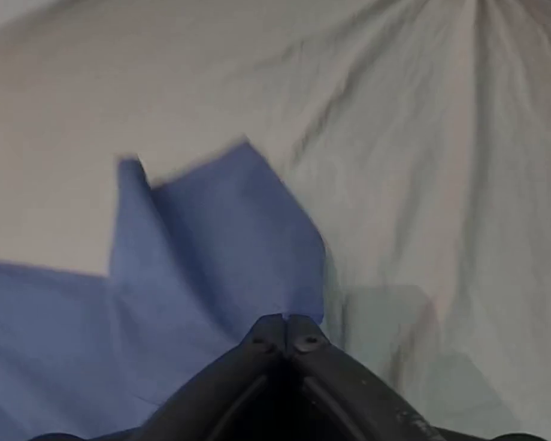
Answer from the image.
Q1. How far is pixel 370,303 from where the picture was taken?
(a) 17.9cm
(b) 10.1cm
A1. (a) 17.9cm

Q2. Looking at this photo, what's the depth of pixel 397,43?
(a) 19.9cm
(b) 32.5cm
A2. (b) 32.5cm

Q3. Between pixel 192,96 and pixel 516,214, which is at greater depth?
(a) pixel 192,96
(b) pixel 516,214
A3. (a) pixel 192,96

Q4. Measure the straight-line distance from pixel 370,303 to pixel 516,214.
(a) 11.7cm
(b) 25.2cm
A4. (a) 11.7cm

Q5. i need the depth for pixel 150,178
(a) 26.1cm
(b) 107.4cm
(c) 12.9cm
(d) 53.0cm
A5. (a) 26.1cm

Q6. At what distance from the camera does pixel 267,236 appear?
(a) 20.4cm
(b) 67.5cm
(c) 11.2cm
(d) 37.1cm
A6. (a) 20.4cm

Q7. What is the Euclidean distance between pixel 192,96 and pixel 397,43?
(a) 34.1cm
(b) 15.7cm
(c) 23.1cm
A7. (c) 23.1cm

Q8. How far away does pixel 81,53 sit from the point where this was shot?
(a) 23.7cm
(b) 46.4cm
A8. (b) 46.4cm

